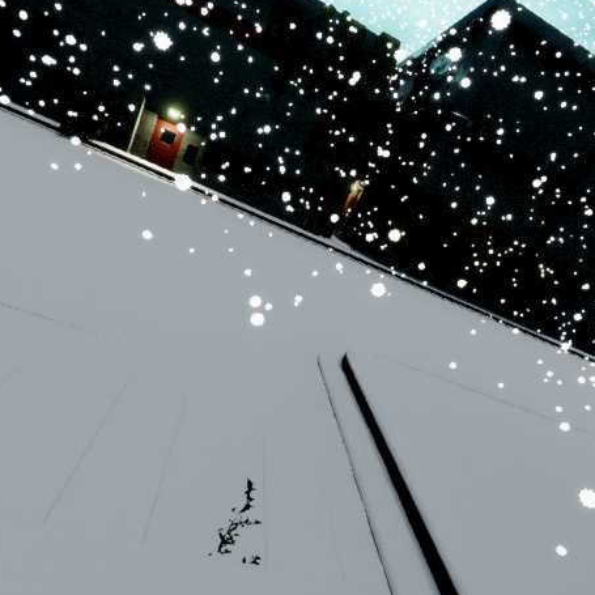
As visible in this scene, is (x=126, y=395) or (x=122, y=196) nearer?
(x=126, y=395)

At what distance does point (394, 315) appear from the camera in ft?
42.9

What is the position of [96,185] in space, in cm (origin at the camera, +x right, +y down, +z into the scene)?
(-583, -327, 1268)

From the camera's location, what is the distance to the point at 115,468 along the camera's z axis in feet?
10.3

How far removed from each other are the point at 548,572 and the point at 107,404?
13.5 feet

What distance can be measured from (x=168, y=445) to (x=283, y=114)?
22.3 meters

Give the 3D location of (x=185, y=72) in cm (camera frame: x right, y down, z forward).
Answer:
(-567, -1148, 2190)

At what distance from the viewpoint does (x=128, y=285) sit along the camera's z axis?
21.3 ft

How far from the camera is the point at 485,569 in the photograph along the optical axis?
3240 mm

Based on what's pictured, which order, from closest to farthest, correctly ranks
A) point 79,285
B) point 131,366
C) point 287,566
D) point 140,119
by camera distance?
point 287,566
point 131,366
point 79,285
point 140,119

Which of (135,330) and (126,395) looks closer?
(126,395)

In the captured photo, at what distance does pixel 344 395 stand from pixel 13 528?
3.97m

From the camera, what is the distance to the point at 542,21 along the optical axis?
22070 millimetres

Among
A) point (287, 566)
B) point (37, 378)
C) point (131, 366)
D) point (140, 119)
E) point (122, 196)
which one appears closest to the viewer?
point (287, 566)

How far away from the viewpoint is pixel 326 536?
10.8 feet

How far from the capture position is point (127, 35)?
836 inches

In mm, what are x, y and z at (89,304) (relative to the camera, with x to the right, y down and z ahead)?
(-2571, 85, 5412)

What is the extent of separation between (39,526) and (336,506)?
2.22 m

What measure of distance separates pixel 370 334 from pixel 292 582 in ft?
23.9

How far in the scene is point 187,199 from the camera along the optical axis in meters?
17.9

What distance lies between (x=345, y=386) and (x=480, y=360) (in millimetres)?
7863

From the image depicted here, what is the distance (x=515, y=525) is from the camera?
13.1ft
